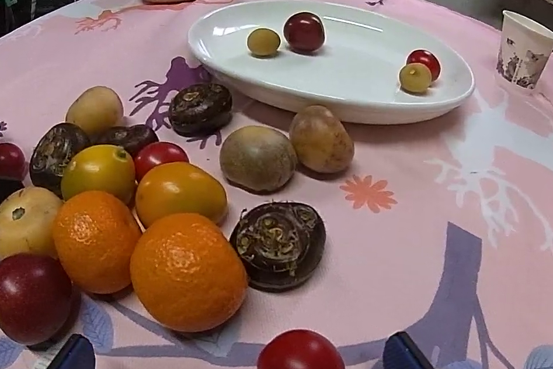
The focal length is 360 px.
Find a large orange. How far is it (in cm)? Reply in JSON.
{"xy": [188, 275], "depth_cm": 12.2}
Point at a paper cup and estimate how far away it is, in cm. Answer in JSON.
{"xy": [526, 66], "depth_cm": 26.3}
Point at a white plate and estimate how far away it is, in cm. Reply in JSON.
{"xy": [351, 77], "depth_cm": 27.5}
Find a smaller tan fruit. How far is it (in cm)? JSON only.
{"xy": [94, 111], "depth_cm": 20.6}
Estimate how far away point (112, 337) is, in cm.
14.4
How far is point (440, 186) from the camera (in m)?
0.20
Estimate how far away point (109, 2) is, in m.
0.47
